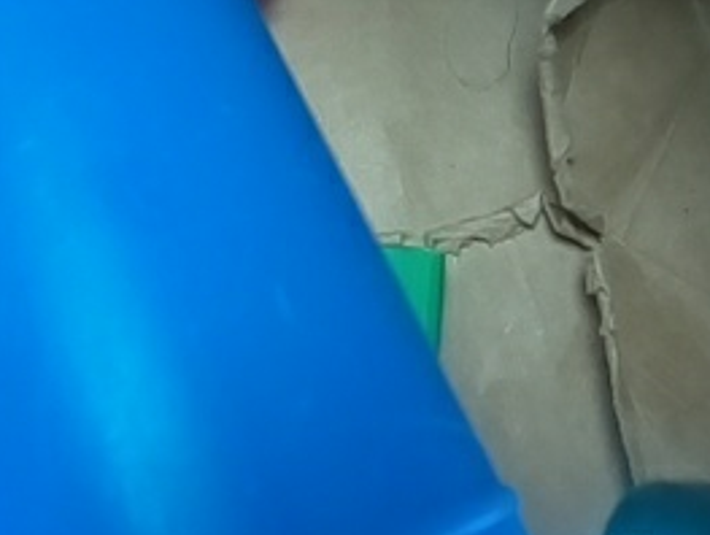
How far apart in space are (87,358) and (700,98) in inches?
6.63

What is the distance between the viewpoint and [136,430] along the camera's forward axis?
2.82 inches

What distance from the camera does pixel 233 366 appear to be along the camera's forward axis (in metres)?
0.075

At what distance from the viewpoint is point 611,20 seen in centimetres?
19.8

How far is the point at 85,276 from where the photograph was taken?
0.075 m

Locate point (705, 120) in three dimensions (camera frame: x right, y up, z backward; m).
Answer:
(0.077, 0.032, -0.203)

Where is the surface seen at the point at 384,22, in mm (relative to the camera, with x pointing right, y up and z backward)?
(7, 54, -198)

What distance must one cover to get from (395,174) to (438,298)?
30 mm

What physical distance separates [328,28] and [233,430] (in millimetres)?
141

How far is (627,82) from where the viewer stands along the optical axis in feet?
0.651

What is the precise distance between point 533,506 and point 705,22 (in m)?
0.112

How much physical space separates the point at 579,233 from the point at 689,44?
0.051 metres

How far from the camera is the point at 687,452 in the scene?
18.9 cm

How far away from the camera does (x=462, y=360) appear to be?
0.188m

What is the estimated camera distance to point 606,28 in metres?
0.198

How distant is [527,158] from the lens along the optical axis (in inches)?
7.75

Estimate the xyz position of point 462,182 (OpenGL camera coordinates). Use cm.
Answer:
(2.3, 1.8, -19.5)

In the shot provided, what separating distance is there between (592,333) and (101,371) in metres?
0.138
